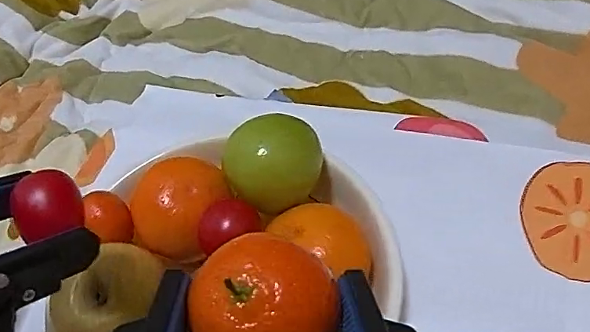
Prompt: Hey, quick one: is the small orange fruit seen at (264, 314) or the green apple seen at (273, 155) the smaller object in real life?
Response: The small orange fruit.

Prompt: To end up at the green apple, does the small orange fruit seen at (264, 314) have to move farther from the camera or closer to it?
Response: Farther.

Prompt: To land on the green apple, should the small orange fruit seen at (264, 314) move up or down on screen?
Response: Up.

